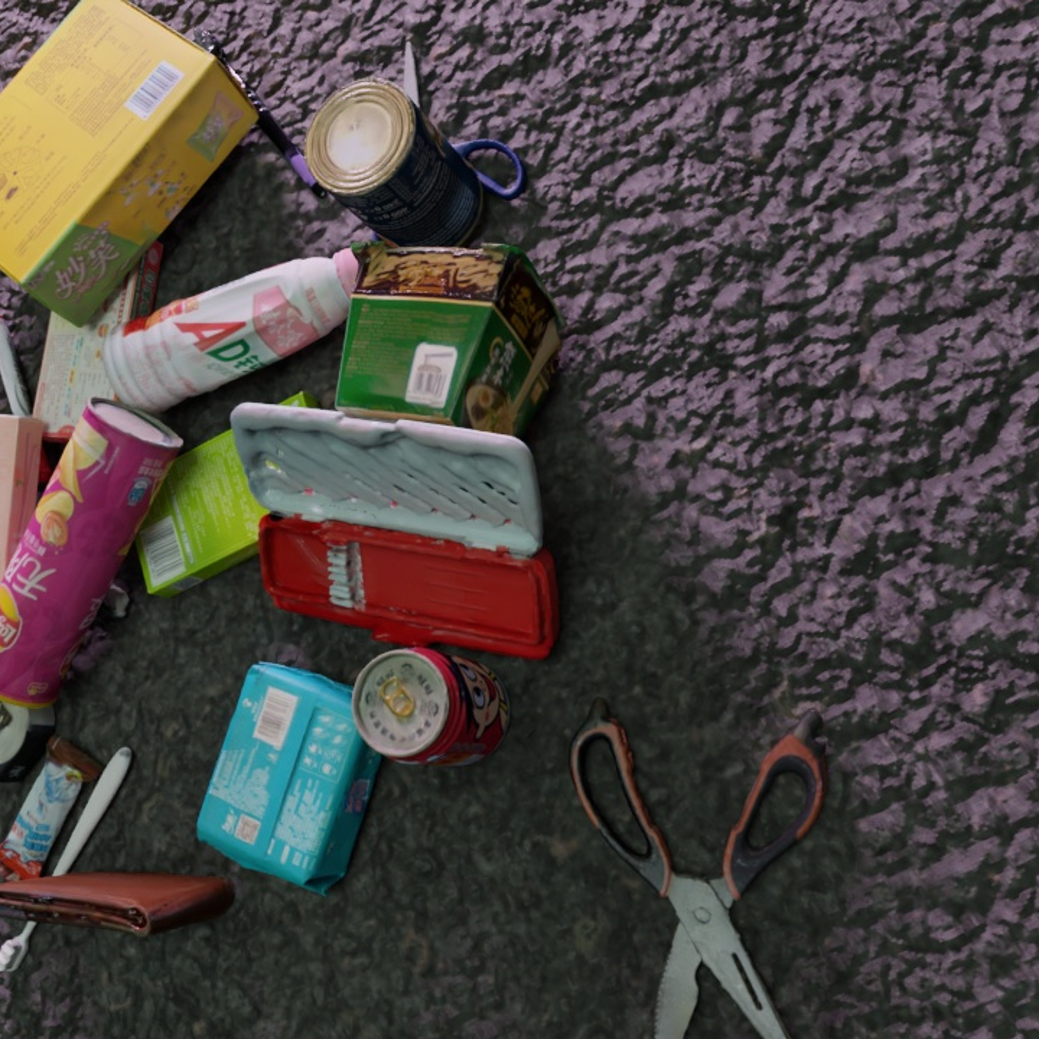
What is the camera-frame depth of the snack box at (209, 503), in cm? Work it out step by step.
Opposite edges: (141, 572), (266, 511)
Real size across the view ≈ 9.5 cm
Size in pixels = √((266 − 141)² + (572 − 511)²) = 139 px
Focal length ≈ 1320 px
Distance = focal length × real size / size in pixels = 1320 × 9.5 / 139 = 90.2 cm
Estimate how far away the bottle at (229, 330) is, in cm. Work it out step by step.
Opposite edges: (107, 377), (359, 275)
Real size across the view ≈ 18.6 cm
Size in pixels = √((359 − 107)² + (377 − 275)²) = 272 px
Distance = focal length × real size / size in pixels = 1320 × 18.6 / 272 = 90.3 cm
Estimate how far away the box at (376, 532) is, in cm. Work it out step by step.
Opposite edges: (257, 534), (556, 567)
Real size across the view ≈ 18.0 cm
Size in pixels = √((556 − 257)² + (567 − 534)²) = 301 px
Distance = focal length × real size / size in pixels = 1320 × 18.0 / 301 = 78.9 cm
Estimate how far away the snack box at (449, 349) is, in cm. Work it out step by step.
Opposite edges: (343, 339), (562, 339)
Real size across the view ≈ 13.1 cm
Size in pixels = 562 − 343 = 219 px
Distance = focal length × real size / size in pixels = 1320 × 13.1 / 219 = 79.0 cm
